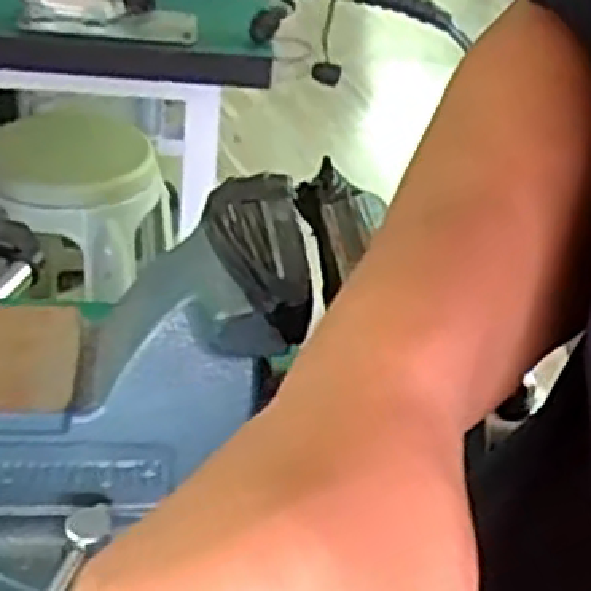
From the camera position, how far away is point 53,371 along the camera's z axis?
441mm

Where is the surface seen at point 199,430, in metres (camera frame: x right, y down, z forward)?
(-0.041, 0.057, 0.432)

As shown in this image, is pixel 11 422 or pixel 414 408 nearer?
pixel 414 408

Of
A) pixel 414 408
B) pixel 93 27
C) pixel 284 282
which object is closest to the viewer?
pixel 414 408

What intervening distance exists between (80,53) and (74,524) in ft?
2.578

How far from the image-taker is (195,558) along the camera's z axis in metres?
0.183

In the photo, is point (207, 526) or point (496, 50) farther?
point (496, 50)

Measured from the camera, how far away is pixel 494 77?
32.2 centimetres

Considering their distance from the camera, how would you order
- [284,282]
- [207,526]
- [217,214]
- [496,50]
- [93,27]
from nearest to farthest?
[207,526] < [496,50] < [284,282] < [217,214] < [93,27]

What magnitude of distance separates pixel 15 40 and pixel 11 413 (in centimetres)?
75.5

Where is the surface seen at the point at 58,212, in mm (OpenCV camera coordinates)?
(-377, -132, 1600)

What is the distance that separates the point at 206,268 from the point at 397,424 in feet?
0.703

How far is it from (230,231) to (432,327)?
7.79 inches

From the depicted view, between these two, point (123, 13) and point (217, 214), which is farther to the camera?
point (123, 13)

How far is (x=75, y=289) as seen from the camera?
7.522 ft

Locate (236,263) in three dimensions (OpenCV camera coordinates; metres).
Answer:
(-0.023, -0.013, 0.400)

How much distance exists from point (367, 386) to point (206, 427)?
8.72 inches

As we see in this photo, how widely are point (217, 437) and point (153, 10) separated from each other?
808 millimetres

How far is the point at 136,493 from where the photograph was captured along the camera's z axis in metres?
0.453

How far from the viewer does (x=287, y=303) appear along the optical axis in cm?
38.6

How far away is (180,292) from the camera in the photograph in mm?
417

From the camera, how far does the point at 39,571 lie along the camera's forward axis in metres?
0.453

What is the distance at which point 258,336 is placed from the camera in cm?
39.0
